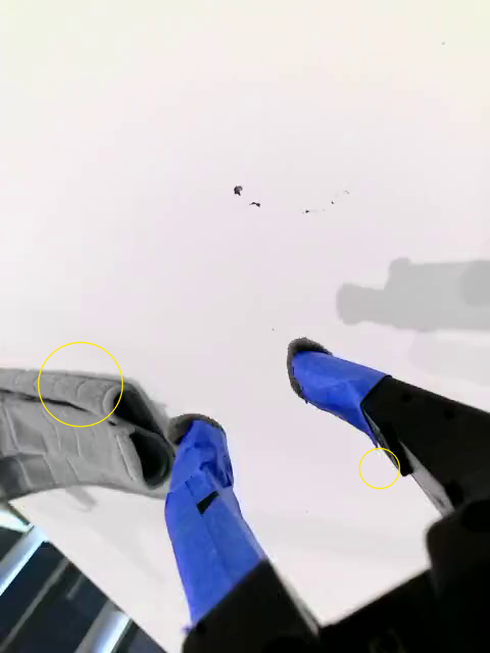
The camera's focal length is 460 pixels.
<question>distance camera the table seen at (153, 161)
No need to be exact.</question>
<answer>Depth: 15 cm.</answer>
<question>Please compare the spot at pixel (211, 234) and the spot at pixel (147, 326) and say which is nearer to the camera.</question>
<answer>The spot at pixel (211, 234) is in front.</answer>
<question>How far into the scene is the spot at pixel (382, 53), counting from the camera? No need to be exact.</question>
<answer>I'd say 11 cm.</answer>
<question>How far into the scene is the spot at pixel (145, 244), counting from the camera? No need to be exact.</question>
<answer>Roughly 17 cm.</answer>
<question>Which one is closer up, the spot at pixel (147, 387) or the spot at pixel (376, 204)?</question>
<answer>The spot at pixel (376, 204) is the nearer one.</answer>
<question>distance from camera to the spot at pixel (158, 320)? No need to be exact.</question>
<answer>Somewhere near 19 cm.</answer>
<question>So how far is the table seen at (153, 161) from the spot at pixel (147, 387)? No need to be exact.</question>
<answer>It's about 10 cm.</answer>
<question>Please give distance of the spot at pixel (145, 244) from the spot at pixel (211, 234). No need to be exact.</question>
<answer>roughly 3 cm</answer>
